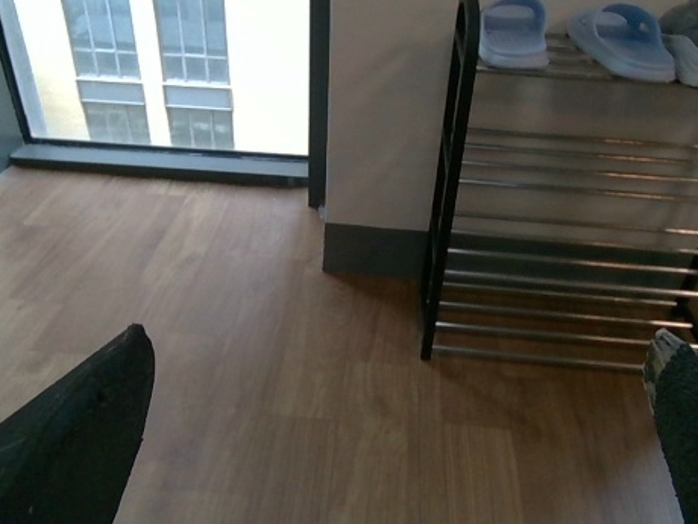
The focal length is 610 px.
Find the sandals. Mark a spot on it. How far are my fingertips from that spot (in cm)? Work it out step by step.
Where the fingertips would meet: at (391, 347), depth ≈ 10.2 cm
Sandals: at (621, 43), depth ≈ 75.0 cm
Forward = object depth - fingertip depth = 75.0 - 10.2 = 64.8 cm
Right of the fingertips ≈ 34.4 cm
Down from the fingertips ≈ -24.1 cm
Straight-line distance = sqrt(forward^2 + right^2 + down^2) = sqrt(64.8^2 + 34.4^2 + (-24.1)^2) = 77.2 cm
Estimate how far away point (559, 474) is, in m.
0.788
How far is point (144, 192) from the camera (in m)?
1.357
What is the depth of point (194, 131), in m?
1.572
